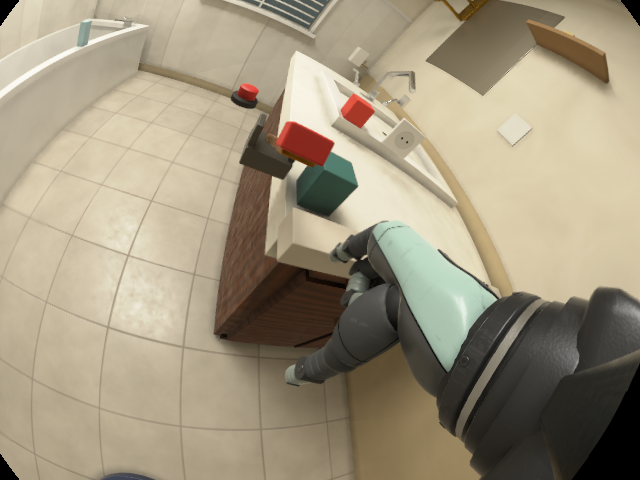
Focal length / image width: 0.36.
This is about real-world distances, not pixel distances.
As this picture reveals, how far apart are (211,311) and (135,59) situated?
2.401m

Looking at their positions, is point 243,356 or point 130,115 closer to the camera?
point 243,356

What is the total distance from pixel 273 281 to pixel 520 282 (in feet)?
2.538

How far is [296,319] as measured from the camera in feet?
2.007

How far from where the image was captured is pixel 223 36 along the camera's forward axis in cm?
144.1

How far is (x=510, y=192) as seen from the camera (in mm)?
654

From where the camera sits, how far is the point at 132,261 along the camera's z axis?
821 millimetres

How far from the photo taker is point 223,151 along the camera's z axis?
5.030 feet

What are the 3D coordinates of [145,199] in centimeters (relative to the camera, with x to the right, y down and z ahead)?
(-95.0, -22.0, 100.0)

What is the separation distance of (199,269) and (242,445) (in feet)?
2.768

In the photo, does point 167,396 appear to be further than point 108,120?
No

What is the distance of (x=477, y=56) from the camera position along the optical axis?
2.644 ft

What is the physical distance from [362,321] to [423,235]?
434 mm

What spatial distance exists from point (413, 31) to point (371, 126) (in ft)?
5.710

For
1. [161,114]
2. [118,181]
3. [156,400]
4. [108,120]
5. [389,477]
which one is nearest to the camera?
[156,400]

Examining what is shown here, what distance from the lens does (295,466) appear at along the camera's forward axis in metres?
0.701

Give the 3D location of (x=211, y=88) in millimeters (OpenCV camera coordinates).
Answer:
(-1123, -1567, 1858)

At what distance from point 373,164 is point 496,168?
2.060ft

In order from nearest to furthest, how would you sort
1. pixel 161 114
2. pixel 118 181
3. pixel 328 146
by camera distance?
pixel 328 146 → pixel 118 181 → pixel 161 114

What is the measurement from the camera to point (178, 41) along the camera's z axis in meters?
1.353

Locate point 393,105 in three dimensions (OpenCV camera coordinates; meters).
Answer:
(0.526, -0.962, 1.409)

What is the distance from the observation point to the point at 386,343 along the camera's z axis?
0.305ft

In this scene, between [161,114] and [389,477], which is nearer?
[389,477]
